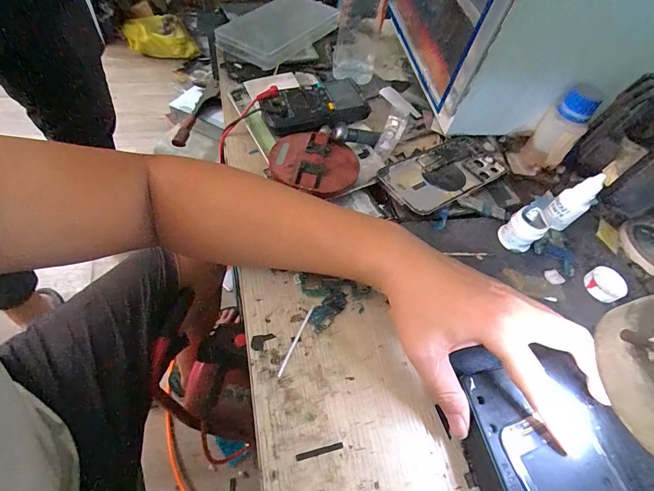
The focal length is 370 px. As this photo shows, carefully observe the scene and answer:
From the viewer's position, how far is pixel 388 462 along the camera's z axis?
0.283m

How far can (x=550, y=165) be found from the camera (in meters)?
0.474

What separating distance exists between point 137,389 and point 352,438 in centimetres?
38.8

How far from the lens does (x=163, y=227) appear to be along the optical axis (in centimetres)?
30.3

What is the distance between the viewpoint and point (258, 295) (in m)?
0.340

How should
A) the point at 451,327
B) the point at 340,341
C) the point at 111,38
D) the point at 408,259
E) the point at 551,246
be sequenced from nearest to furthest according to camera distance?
the point at 451,327 < the point at 408,259 < the point at 340,341 < the point at 551,246 < the point at 111,38

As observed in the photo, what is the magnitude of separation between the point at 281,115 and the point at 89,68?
2.066ft

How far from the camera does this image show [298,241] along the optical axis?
30.4 cm

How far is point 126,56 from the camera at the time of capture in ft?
5.356

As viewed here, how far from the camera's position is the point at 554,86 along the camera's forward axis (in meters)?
0.433

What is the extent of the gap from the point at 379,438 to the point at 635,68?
0.504 m

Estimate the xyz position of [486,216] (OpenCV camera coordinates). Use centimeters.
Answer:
(17.4, -3.1, 40.0)

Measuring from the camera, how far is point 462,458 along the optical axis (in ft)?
0.951

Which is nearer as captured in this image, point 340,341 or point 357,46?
point 340,341

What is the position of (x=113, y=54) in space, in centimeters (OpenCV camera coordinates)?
(-94.8, -84.9, 163.2)

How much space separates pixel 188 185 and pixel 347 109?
21.5 cm

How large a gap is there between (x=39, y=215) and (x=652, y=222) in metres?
0.629

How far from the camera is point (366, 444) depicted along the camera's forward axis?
0.287 meters

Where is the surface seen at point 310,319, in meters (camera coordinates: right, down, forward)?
(-0.015, 0.067, 0.334)

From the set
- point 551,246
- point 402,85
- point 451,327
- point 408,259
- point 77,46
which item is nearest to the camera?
point 451,327

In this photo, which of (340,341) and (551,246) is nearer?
(340,341)

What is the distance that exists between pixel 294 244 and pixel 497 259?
0.686 ft
